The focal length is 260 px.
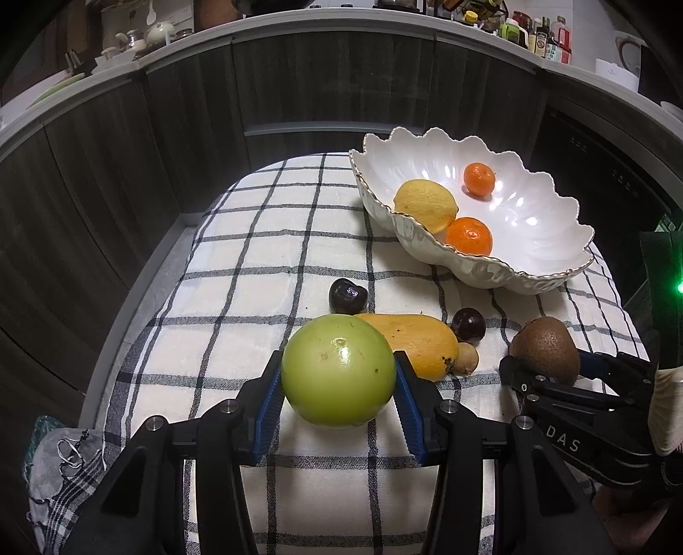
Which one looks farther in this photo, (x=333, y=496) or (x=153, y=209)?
(x=153, y=209)

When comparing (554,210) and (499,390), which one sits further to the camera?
(554,210)

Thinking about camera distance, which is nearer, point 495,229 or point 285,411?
point 285,411

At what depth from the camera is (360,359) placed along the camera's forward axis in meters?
0.09

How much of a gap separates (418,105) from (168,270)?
108.3 centimetres

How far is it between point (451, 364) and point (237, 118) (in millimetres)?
909

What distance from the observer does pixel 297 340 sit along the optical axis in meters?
0.10

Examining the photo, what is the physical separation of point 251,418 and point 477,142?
0.42 meters

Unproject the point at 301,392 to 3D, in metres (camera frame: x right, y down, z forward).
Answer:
(-0.013, 0.036, 0.087)

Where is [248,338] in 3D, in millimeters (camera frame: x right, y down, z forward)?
(-68, 36, 187)

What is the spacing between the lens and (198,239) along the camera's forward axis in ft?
0.86

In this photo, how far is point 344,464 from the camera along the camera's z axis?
0.13 m

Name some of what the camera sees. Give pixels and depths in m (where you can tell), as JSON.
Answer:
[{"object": "crumpled cloth", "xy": [64, 461]}, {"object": "green apple", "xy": [338, 371], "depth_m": 0.085}]

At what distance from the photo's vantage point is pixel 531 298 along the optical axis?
0.696 ft

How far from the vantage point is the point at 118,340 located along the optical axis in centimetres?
65.6

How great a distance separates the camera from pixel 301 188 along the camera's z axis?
32.8 cm

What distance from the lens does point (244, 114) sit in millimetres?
676

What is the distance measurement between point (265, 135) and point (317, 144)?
181 mm
